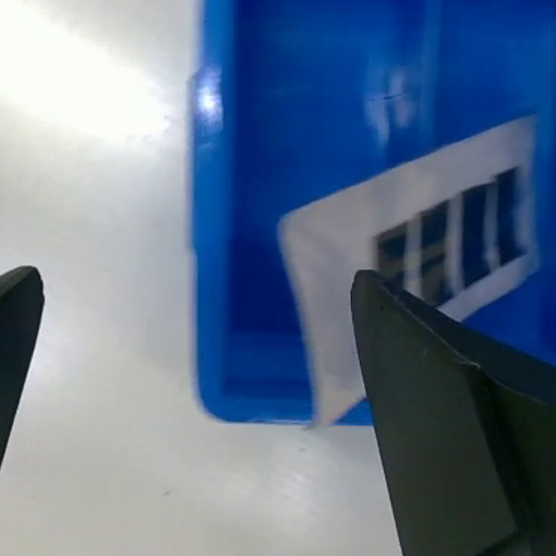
tcp to the blue tray @ (514, 6) along the approach axis, how far
Use inches. Round it. Digits only. 7
Camera view: the blue tray @ (514, 6) left or right of the gripper? right
